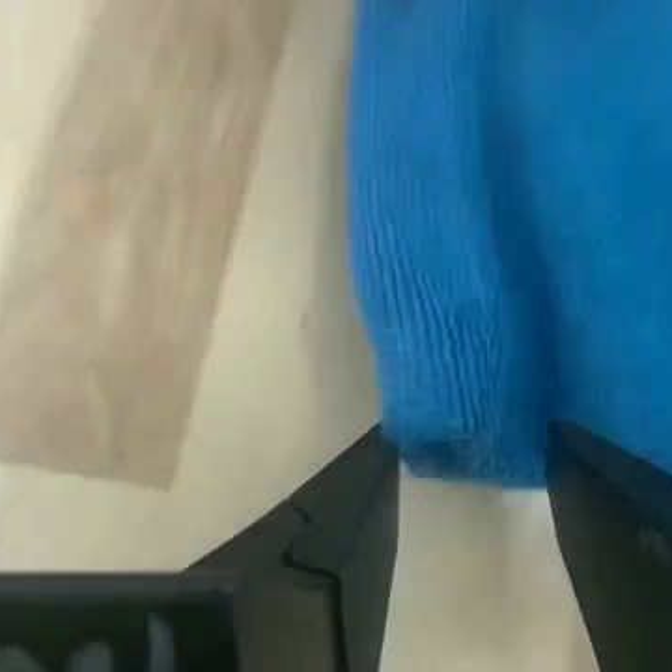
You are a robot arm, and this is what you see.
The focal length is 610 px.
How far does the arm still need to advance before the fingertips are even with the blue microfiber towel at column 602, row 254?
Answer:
3.3 cm
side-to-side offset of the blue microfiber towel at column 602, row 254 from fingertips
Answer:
right: 3.1 cm
